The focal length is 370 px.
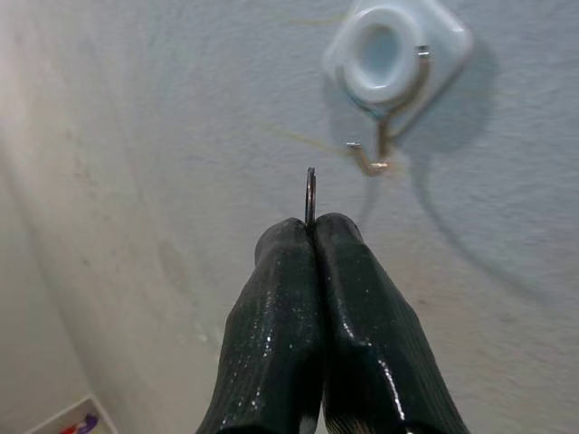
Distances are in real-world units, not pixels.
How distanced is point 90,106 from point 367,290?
400mm

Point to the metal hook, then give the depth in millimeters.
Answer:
[380, 154], 145 millimeters

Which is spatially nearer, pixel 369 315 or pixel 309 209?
pixel 369 315

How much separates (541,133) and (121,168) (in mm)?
357

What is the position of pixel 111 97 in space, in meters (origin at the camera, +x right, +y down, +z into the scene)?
(-0.158, -0.103, 0.326)

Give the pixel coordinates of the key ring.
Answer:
[309,193]

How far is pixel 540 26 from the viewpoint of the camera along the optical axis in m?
0.098

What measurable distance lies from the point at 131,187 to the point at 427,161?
0.312 meters

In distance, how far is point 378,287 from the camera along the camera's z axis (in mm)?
66

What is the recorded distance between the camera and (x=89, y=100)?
0.373 m

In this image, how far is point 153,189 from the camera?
0.324 meters

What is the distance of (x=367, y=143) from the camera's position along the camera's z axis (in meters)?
0.147

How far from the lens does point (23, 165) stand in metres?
0.768

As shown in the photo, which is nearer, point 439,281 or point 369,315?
point 369,315

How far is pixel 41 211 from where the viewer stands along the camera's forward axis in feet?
2.603

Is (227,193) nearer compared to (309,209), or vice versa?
(309,209)

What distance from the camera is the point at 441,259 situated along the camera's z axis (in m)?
0.142

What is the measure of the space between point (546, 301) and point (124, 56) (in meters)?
0.304

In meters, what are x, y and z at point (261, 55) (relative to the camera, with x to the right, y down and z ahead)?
(-0.013, -0.075, 0.174)
